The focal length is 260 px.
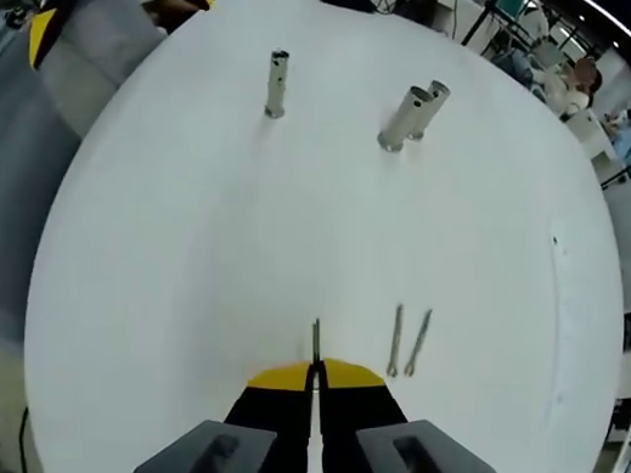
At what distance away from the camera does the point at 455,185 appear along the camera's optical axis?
0.739ft

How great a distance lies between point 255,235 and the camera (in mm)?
172

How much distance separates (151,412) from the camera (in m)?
0.12

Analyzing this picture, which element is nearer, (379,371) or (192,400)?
(192,400)

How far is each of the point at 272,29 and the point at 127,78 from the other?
20.7cm

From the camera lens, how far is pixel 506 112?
32.7 centimetres

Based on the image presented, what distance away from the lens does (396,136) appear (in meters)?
0.20

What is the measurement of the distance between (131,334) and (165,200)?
0.10 metres

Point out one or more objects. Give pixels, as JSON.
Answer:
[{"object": "cotter pin", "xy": [317, 337]}]

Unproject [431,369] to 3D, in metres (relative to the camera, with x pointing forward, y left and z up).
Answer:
(0.162, -0.088, -0.099)

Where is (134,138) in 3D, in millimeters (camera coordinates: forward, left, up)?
(181, 164, 93)

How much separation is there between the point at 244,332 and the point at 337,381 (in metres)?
0.08

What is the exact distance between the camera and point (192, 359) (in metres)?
0.14

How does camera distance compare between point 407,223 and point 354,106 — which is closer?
point 407,223

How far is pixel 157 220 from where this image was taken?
0.531ft

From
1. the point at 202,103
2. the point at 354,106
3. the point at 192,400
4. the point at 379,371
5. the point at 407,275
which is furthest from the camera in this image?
the point at 354,106

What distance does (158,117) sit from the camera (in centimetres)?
19.2

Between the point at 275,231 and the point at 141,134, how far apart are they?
0.524 ft
